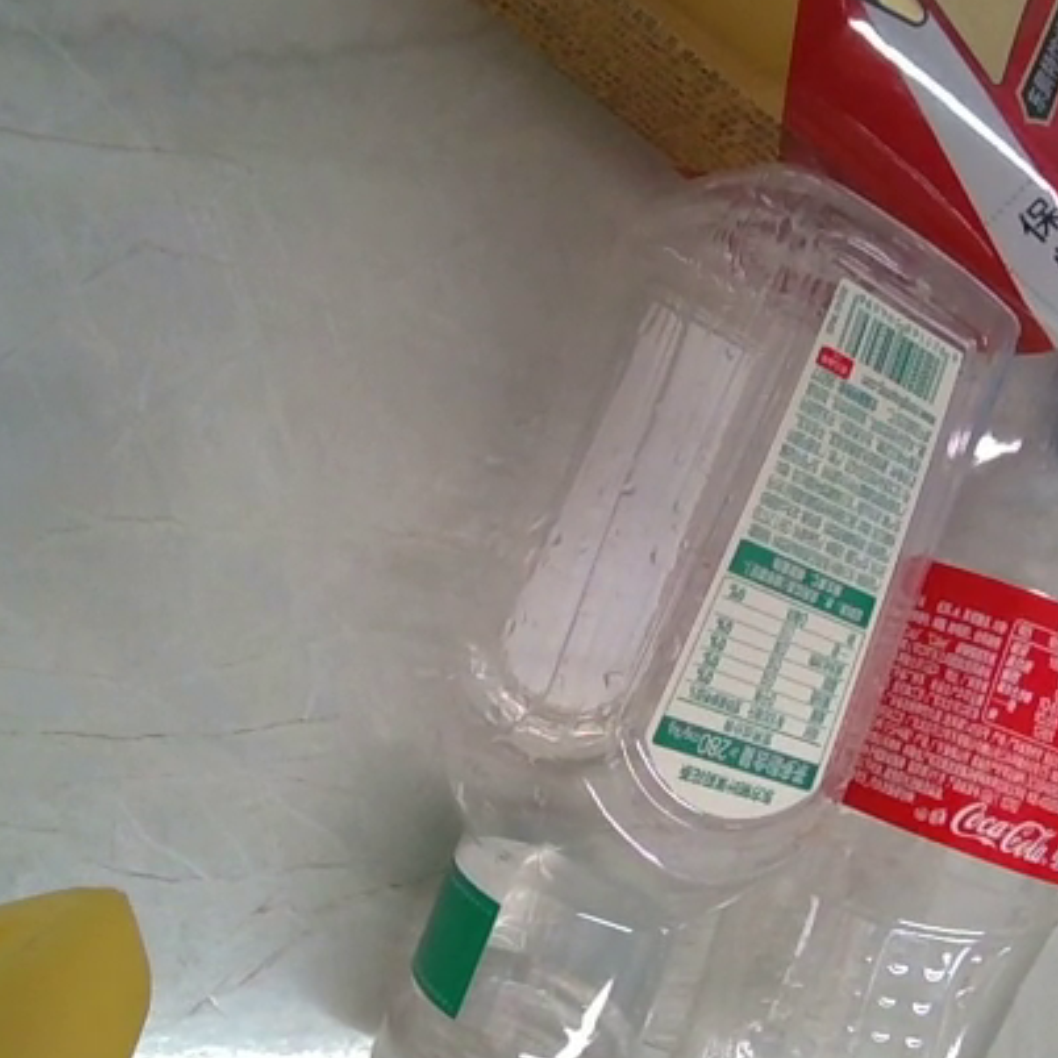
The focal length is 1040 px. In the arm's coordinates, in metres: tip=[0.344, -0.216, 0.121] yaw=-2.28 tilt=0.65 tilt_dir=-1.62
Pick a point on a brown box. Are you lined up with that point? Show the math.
Brown box: pixel (585, 35)
Going straight down, the gripper lands at: (356, 721)
Offset right in the image ≈ 0.025 m
Offset up in the image ≈ 0.107 m
Image right, in the arm's axes = (cos(yaw), sin(yaw)) = (cos(-2.28), sin(-2.28)) = (-0.651, -0.759)
Image up, in the arm's axes = (-sin(yaw), cos(yaw)) = (0.759, -0.651)
Move = offset right × image right + offset up × image up = 0.025 × (-0.651, -0.759) + 0.107 × (0.759, -0.651) = (0.065, -0.089) m
Target = tip + move = (0.344, -0.216) + (0.065, -0.089) = (0.409, -0.305) m
Length of the move = √(0.065² + (-0.089)²) = 0.110 m
Lined up (within 0.02 m)? 0.110 ≥ 0.02, so no
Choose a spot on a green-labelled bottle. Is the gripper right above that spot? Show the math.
Green-labelled bottle: pixel (732, 559)
Going straight down, the gripper lands at: (356, 721)
Offset right in the image ≈ 0.036 m
Offset up in the image ≈ 0.031 m
Image right, in the arm's axes = (cos(yaw), sin(yaw)) = (cos(-2.28), sin(-2.28)) = (-0.651, -0.759)
Image up, in the arm's axes = (-sin(yaw), cos(yaw)) = (0.759, -0.651)
Move = offset right × image right + offset up × image up = 0.036 × (-0.651, -0.759) + 0.031 × (0.759, -0.651) = (0.000, -0.048) m
Target = tip + move = (0.344, -0.216) + (0.000, -0.048) = (0.344, -0.264) m
Length of the move = √(0.000² + (-0.048)²) = 0.048 m
Lined up (within 0.02 m)? 0.048 ≥ 0.02, so no
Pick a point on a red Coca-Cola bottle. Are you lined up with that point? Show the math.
Red Coca-Cola bottle: pixel (982, 732)
Going straight down, the gripper lands at: (356, 721)
Offset right in the image ≈ 0.089 m
Offset up in the image ≈ -0.001 m
Image right, in the arm's axes = (cos(yaw), sin(yaw)) = (cos(-2.28), sin(-2.28)) = (-0.651, -0.759)
Image up, in the arm's axes = (-sin(yaw), cos(yaw)) = (0.759, -0.651)
Move = offset right × image right + offset up × image up = 0.089 × (-0.651, -0.759) + (-0.001) × (0.759, -0.651) = (-0.059, -0.067) m
Target = tip + move = (0.344, -0.216) + (-0.059, -0.067) = (0.285, -0.283) m
Length of the move = √((-0.059)² + (-0.067)²) = 0.089 m
Lined up (within 0.02 m)? 0.089 ≥ 0.02, so no
